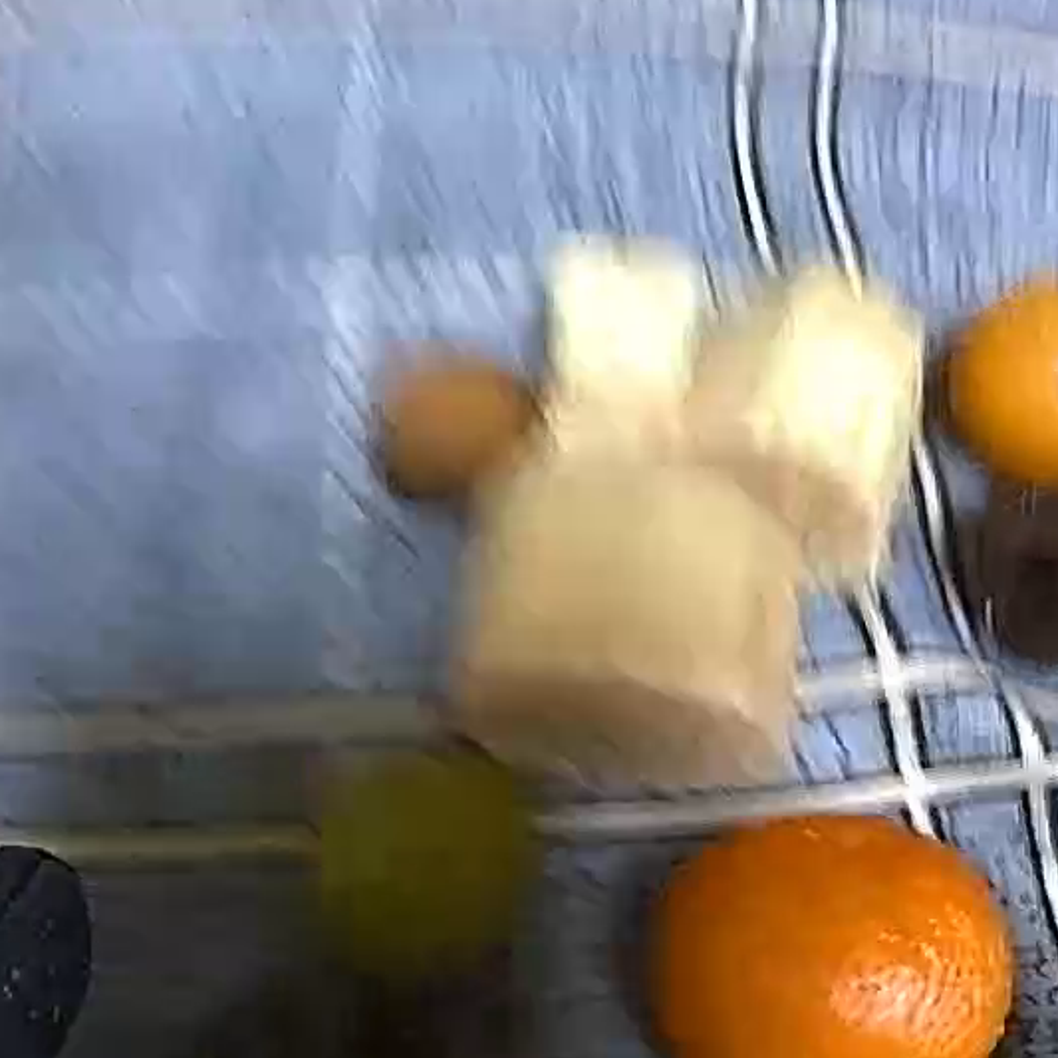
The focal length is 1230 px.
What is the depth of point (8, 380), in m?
0.163
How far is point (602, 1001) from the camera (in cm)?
12.7
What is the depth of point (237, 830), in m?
0.132
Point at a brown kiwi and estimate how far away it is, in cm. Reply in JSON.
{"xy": [455, 421], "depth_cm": 15.2}
